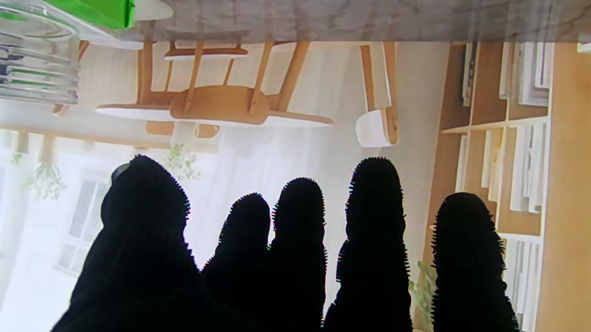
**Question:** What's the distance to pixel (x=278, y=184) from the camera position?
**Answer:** 49.2 centimetres

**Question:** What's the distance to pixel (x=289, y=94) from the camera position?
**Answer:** 51.8 centimetres

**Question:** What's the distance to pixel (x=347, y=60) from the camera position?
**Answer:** 50.4 centimetres

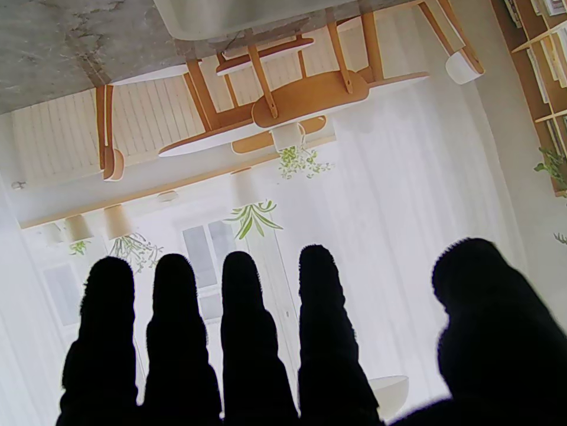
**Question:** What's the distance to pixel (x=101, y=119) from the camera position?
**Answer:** 46.3 centimetres

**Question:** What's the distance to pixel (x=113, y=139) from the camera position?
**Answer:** 47.0 centimetres

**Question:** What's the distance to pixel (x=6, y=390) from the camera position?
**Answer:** 45.4 centimetres

